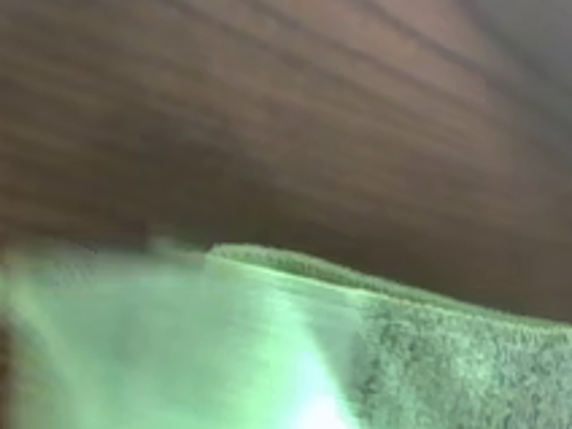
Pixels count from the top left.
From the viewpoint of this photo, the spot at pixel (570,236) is 312 millimetres away.
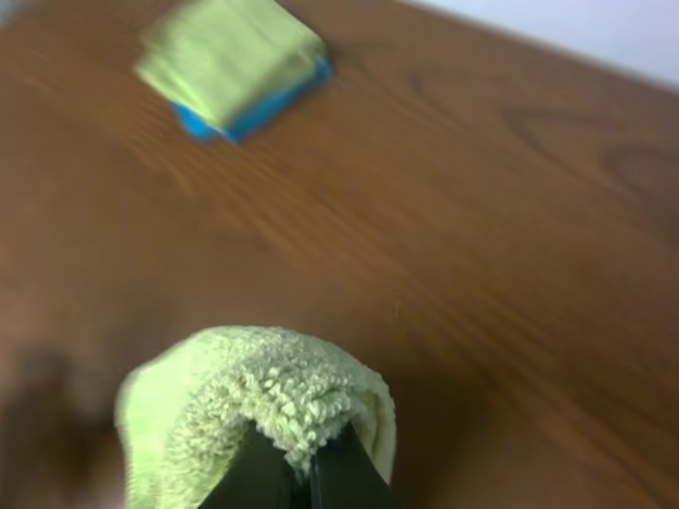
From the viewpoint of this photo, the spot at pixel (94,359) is 393 millimetres away.
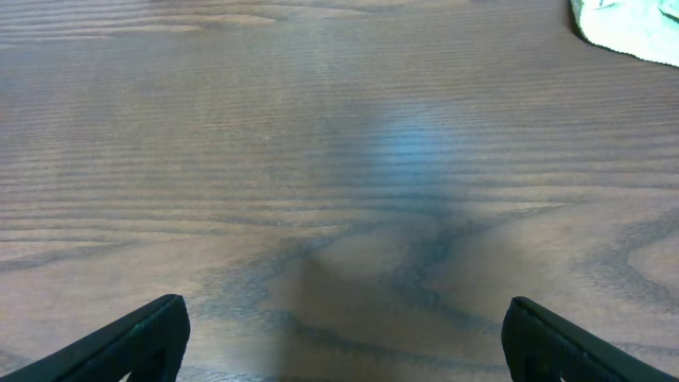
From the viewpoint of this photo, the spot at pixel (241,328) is 185 millimetres away.
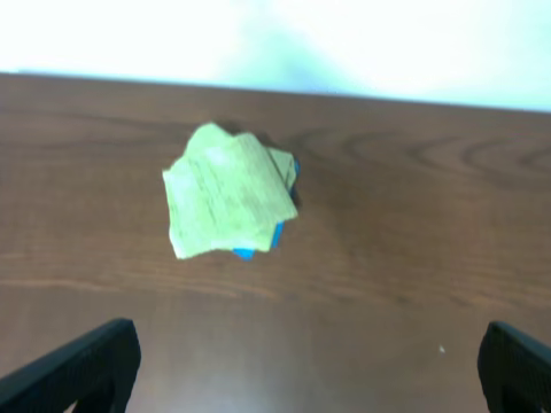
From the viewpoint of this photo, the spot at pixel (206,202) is 493 millimetres away.
